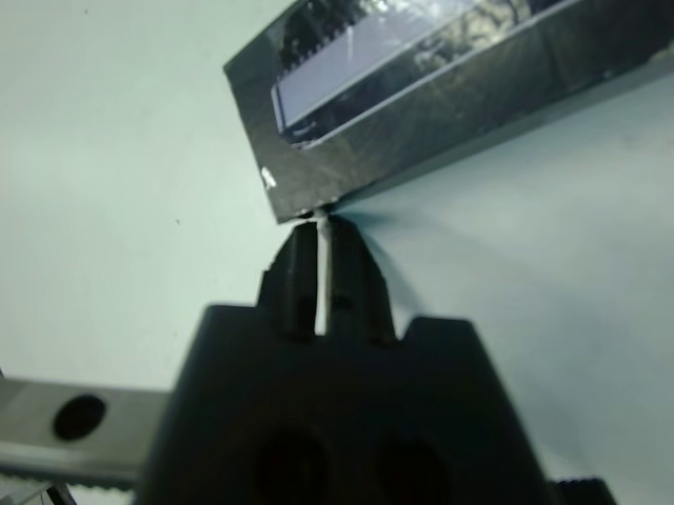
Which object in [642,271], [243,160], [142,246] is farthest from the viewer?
[142,246]

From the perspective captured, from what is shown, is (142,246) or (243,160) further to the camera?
(142,246)

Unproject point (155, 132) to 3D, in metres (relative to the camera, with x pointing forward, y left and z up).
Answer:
(0.153, 0.082, 0.061)

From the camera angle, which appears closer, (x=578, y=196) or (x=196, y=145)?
(x=578, y=196)

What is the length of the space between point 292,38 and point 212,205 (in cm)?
8.0

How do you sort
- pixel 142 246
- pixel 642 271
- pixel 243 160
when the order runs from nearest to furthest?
pixel 642 271 → pixel 243 160 → pixel 142 246

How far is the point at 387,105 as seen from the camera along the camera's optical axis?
8.1 cm

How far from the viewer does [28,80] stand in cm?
19.9

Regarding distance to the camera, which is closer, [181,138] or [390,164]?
[390,164]

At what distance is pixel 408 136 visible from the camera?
80 mm

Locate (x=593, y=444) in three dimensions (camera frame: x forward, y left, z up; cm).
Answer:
(8.7, -7.9, -5.5)

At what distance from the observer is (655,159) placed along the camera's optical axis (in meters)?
0.07

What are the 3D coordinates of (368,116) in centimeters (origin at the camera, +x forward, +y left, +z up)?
(8.4, -1.3, 3.7)

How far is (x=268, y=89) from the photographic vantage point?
97 millimetres

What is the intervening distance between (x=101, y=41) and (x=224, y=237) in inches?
4.91

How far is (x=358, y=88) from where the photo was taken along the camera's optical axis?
8.4cm

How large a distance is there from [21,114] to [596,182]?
322 mm

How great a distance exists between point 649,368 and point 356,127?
9.9cm

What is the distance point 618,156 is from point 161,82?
17.2 cm

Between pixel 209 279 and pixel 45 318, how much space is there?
0.693 ft

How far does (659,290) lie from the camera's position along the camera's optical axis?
7.3 cm

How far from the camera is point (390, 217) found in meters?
0.10

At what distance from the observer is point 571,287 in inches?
3.24
